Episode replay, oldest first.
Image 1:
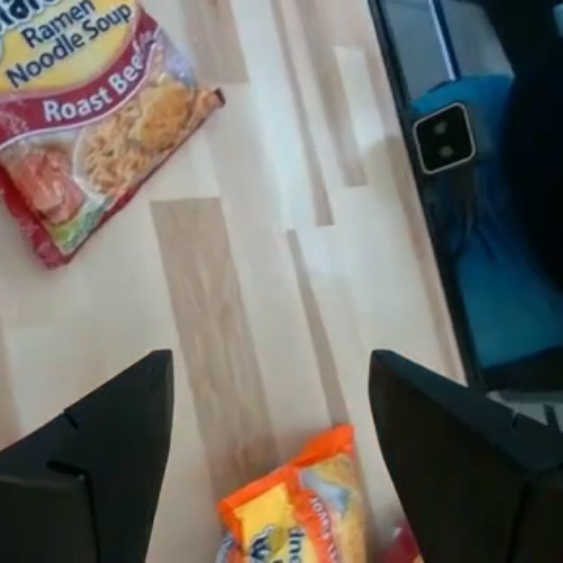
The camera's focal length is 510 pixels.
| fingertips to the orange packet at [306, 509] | Right by 3.1 cm, then down by 13.9 cm, then forward by 10.7 cm |
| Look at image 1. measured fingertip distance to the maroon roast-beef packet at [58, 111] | 18.2 cm |
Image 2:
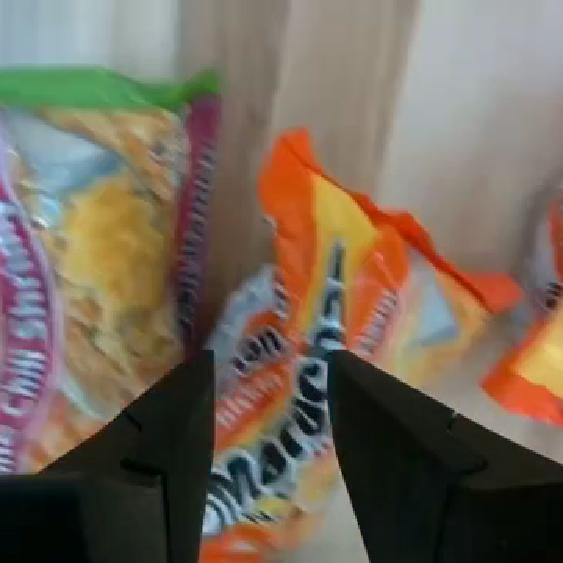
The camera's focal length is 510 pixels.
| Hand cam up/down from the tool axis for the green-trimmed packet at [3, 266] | Up |
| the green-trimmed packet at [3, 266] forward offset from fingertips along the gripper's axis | 3.1 cm |
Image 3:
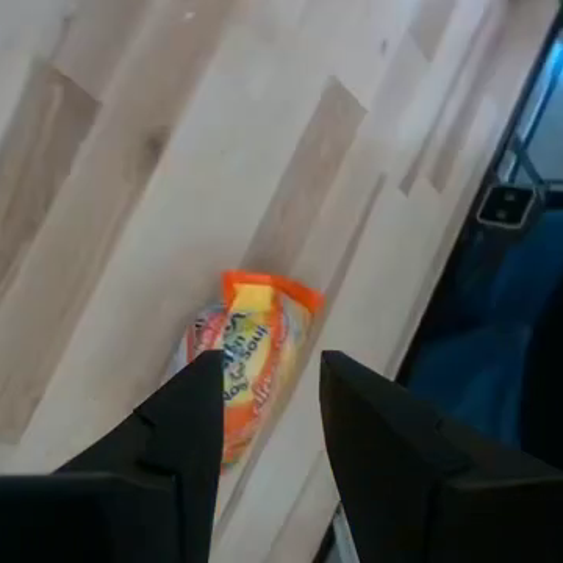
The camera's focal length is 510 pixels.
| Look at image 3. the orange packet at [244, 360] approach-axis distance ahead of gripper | 18.8 cm |
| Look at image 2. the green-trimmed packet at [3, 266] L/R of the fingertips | Left |
